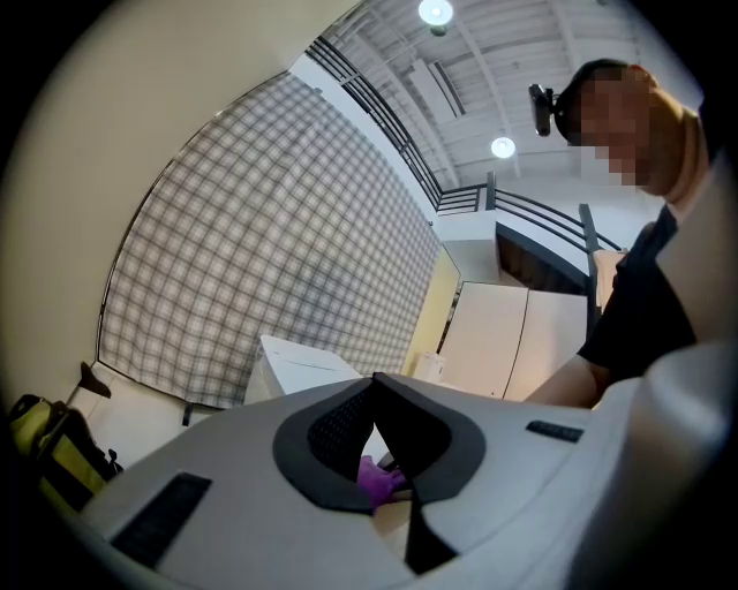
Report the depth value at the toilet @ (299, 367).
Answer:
51.6 cm
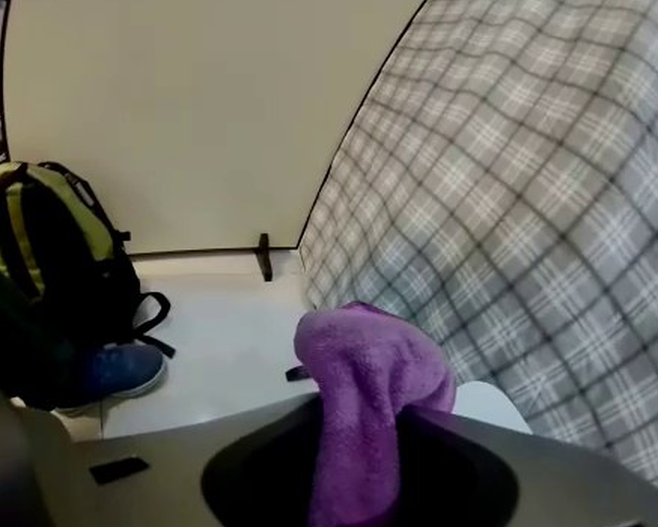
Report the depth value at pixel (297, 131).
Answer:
59.6 cm
